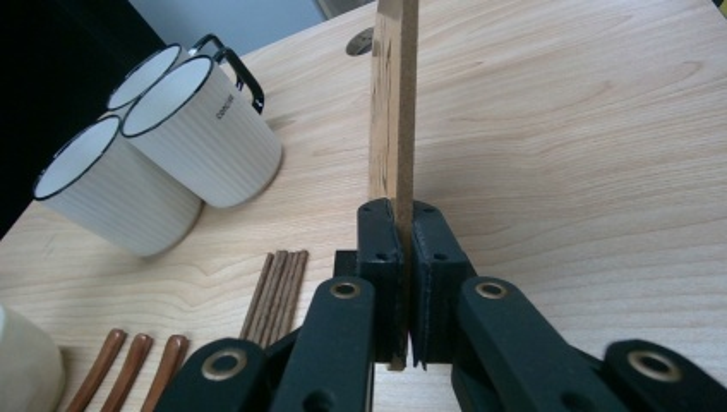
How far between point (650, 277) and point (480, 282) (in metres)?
0.130

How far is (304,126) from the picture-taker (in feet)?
1.139

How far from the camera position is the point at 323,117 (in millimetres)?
342

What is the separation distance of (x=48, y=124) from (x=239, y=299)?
153.9 centimetres

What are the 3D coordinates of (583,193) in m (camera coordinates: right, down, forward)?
(0.115, -0.006, 0.192)

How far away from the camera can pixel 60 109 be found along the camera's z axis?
1357 mm

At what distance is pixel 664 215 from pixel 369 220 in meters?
0.154

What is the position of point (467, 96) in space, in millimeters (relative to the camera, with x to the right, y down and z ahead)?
(77, -80, 274)

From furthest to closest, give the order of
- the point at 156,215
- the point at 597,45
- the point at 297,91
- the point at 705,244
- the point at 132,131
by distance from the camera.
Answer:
the point at 297,91
the point at 156,215
the point at 132,131
the point at 597,45
the point at 705,244

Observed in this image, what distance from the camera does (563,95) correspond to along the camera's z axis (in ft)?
0.772

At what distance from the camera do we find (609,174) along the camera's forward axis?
0.628 ft

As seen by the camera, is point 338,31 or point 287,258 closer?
point 287,258

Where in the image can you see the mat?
(395, 103)

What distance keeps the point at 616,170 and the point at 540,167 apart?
3.6cm

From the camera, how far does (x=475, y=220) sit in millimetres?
210

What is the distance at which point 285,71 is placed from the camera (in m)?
0.436

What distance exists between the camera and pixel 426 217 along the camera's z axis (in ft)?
0.332

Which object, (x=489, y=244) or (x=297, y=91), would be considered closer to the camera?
(x=489, y=244)
